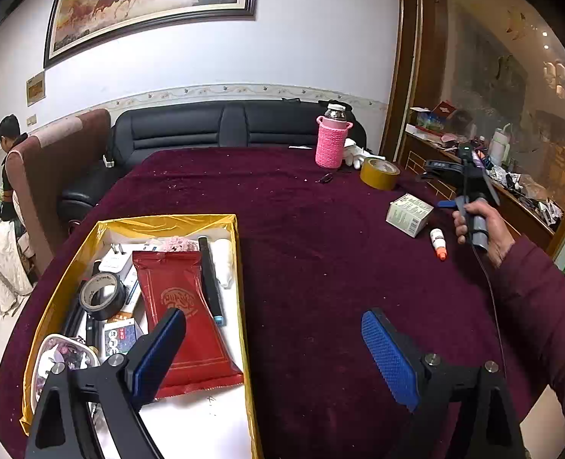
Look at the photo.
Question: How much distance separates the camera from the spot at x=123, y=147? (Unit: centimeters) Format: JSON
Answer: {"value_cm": 127.0}

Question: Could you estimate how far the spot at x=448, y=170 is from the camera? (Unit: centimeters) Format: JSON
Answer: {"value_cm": 32.6}

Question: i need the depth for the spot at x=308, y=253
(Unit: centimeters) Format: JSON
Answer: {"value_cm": 33.5}

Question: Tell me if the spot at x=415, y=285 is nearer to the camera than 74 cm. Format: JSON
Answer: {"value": true}

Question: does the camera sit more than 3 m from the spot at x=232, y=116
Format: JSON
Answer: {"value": false}

